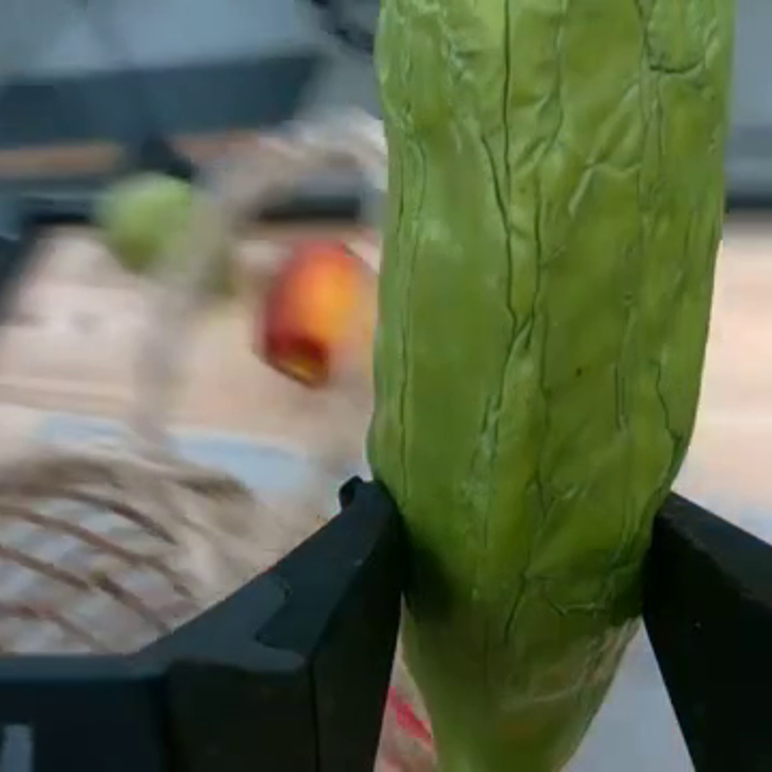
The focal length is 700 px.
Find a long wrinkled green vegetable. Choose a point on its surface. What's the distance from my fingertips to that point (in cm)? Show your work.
Where the fingertips would meet: at (529, 508), depth ~ 10.9 cm
Long wrinkled green vegetable: at (543, 279), depth ~ 7.5 cm
Forward = object depth - fingertip depth = 7.5 - 10.9 = -3.4 cm
Right of the fingertips ~ -0.2 cm
Down from the fingertips ~ -3.0 cm
Distance = sqrt(forward**2 + right**2 + down**2) = sqrt((-3.4)**2 + (-0.2)**2 + (-3.0)**2) = 4.5 cm
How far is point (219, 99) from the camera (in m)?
2.200
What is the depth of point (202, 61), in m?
2.359
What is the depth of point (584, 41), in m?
0.068
